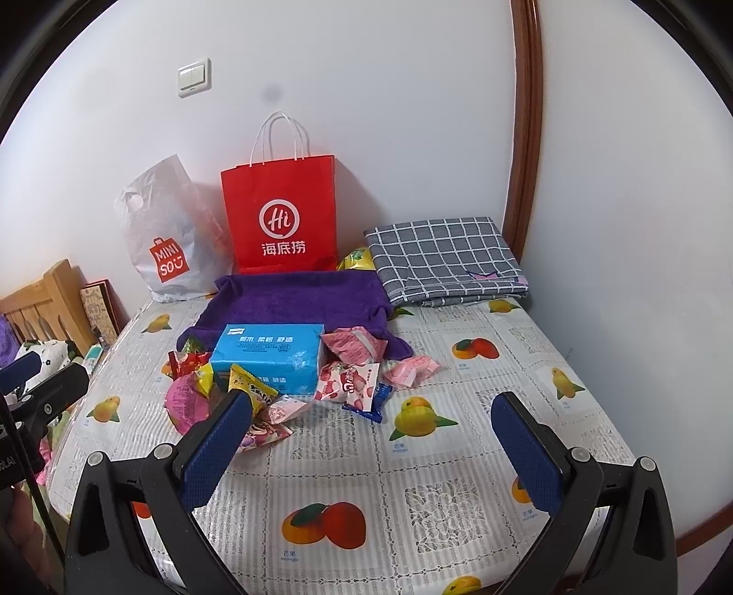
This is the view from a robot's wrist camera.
* **depth at point (588,150):** 15 in
* **Distance (point (337,347), point (588,150)):** 24 in
* **less depth (point (566,454) vs point (554,228)):** point (566,454)
* **nearest to cam (point (337,347)|point (536,183)):** point (337,347)
* **point (352,293) depth value:** 22 in
* **d(point (554,228), point (460,360)):** 17 in
* **depth of point (460,360):** 16 in
